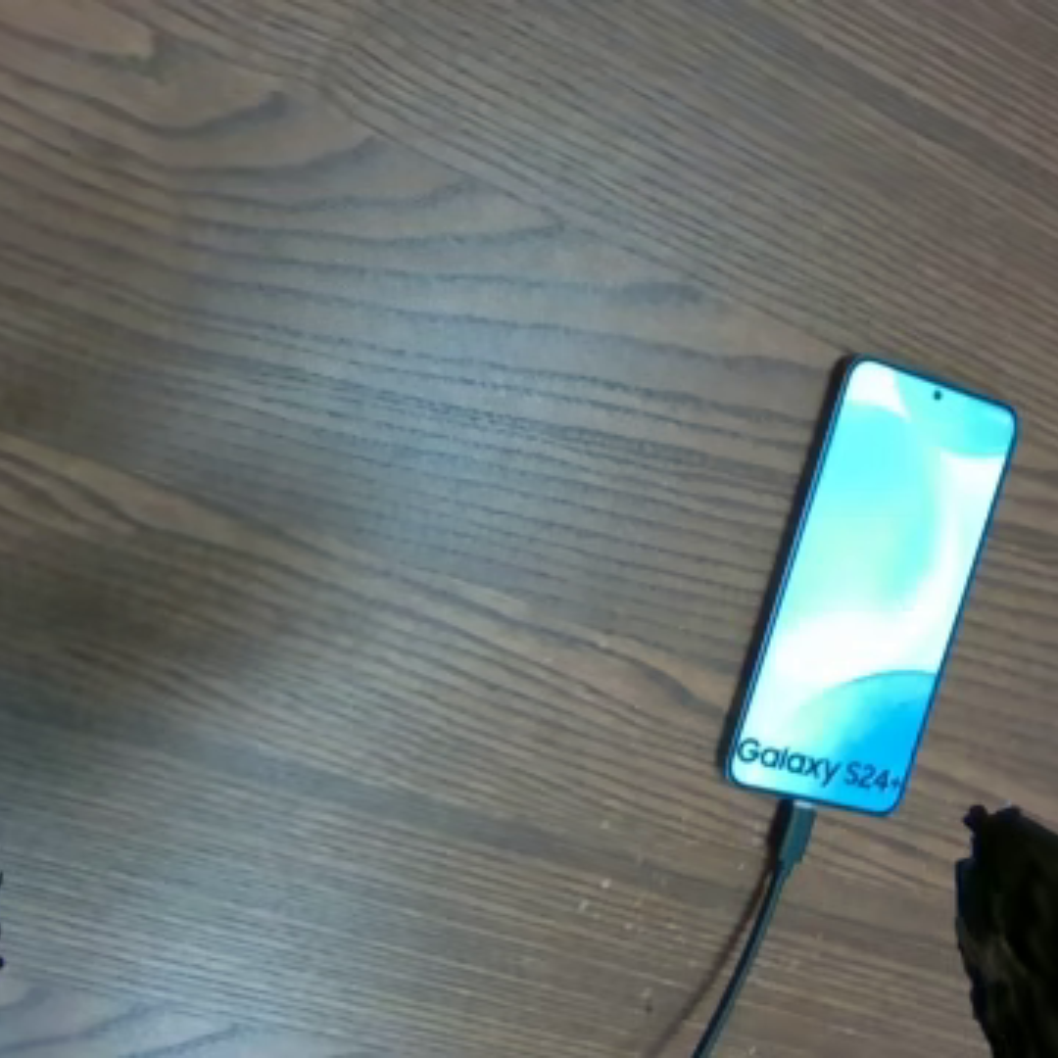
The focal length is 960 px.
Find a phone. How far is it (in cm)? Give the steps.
Pixel: (912, 454)
Edge pixels: (803, 798), (935, 380)
Size in the image = sqrt((935 - 803)^2 + (798 - 380)^2) = 438 px
True size ≈ 15.6 cm
Distance = focal length * true size / size in the image = 960 * 15.6 / 438 = 34.2 cm
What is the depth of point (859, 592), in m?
0.339
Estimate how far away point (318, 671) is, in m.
0.306
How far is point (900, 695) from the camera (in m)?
0.348
